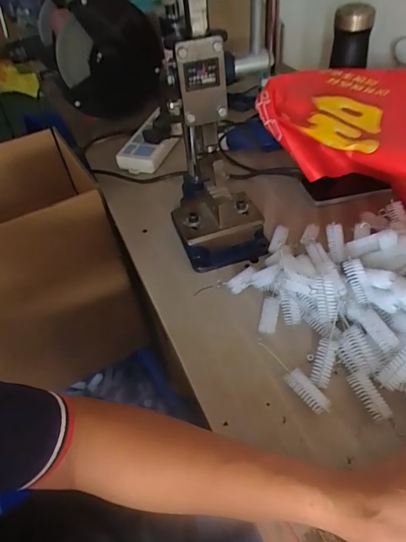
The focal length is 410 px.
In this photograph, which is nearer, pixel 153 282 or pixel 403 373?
pixel 403 373

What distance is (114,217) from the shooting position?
69.6 centimetres

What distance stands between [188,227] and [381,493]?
1.317 feet

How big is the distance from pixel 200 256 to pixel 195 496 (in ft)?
1.034

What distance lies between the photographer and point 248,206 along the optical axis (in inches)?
23.91

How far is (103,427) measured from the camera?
0.356m

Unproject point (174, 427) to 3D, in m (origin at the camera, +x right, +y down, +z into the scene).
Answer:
(-0.025, 0.141, 0.363)

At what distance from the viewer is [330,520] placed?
29.5cm

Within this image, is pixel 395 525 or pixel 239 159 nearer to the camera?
pixel 395 525

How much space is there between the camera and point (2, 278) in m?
0.718

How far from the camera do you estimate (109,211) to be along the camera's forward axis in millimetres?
720

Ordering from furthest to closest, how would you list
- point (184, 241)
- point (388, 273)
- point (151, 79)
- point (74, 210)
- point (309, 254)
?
point (151, 79) > point (74, 210) > point (184, 241) > point (309, 254) > point (388, 273)

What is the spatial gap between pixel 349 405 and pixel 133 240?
40.3cm

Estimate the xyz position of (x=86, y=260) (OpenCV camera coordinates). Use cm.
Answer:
(-21.4, -1.9, 75.6)

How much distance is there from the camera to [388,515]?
0.900 feet

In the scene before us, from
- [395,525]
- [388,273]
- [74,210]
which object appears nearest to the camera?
[395,525]

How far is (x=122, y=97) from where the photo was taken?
91.3 centimetres

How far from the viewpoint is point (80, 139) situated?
0.916 metres

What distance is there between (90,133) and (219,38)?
54.9 centimetres

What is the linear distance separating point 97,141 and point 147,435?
27.97 inches

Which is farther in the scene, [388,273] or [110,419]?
[388,273]

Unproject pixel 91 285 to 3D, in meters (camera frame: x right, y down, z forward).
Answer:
(-0.213, 0.029, 0.787)

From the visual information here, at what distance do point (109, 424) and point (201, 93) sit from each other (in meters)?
0.360
